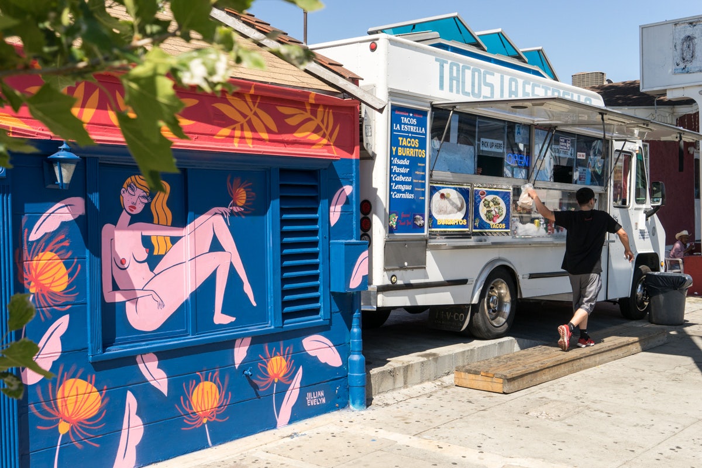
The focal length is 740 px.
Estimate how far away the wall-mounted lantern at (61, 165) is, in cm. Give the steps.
Edges: (66, 143), (47, 187)
Real size ≈ 28.6 cm
Size in the image = √((66 − 47)² + (187 − 143)²) = 48 px
Distance = focal length × real size ÷ size in the image = 740 × 28.6 ÷ 48 = 440.9 cm
